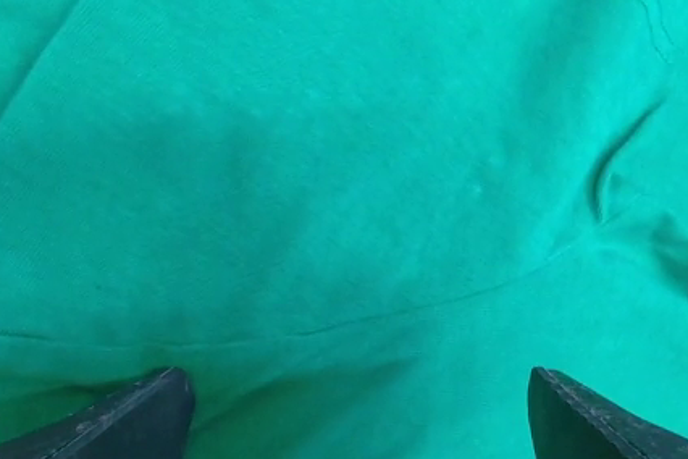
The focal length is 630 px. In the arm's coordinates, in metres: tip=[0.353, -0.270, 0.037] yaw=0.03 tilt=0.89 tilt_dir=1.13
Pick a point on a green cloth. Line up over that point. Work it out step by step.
Green cloth: pixel (356, 170)
Spot straight below the gripper: (321, 366)
Error right in the image ~ 0.010 m
Error up in the image ~ 0.051 m
Image right, in the arm's axes = (cos(yaw), sin(yaw)) = (cos(0.03), sin(0.03)) = (1.000, 0.030)
Image up, in the arm's axes = (-sin(yaw), cos(yaw)) = (-0.030, 1.000)
Move = error right * image right + error up * image up = 0.010 * (1.000, 0.030) + 0.051 * (-0.030, 1.000) = (0.008, 0.051) m
New position = tip + move = (0.353, -0.270) + (0.008, 0.051) = (0.361, -0.219) m
Distance to move = sqrt(0.008**2 + 0.051**2) = 0.052 m
Already lined up (within 0.02 m)? 0.052 >= 0.02, so no
